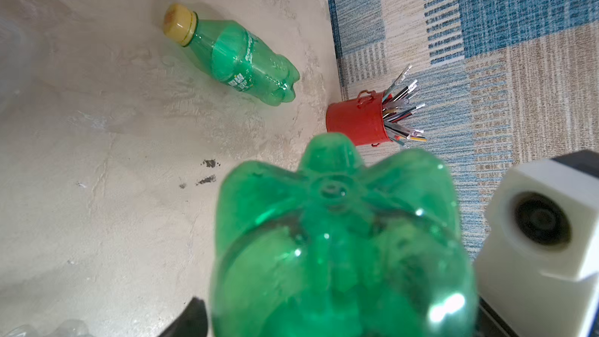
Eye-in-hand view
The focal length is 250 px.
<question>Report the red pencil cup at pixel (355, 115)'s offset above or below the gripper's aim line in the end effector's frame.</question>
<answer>down: 1.8 in</answer>
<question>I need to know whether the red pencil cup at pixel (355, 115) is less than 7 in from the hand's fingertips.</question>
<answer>no</answer>
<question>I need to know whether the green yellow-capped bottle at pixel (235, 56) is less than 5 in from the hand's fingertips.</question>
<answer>no</answer>
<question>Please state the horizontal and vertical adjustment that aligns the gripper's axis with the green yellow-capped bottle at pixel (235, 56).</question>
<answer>left: 3.2 in and up: 2.6 in</answer>
